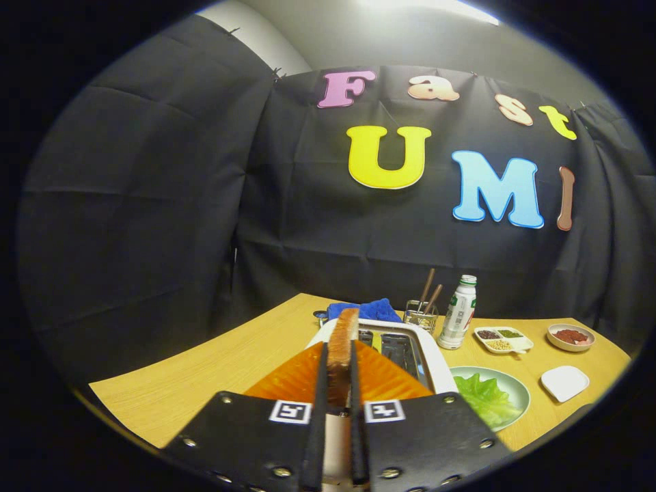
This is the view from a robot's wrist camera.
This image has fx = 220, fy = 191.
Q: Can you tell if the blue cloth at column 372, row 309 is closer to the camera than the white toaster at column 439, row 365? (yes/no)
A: No.
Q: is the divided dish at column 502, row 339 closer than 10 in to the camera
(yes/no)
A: No.
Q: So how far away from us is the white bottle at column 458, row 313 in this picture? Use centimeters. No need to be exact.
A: 41 cm.
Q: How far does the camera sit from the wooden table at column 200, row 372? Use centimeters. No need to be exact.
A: 28 cm.
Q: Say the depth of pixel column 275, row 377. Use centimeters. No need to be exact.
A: 9 cm.
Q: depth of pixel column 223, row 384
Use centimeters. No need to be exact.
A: 27 cm.
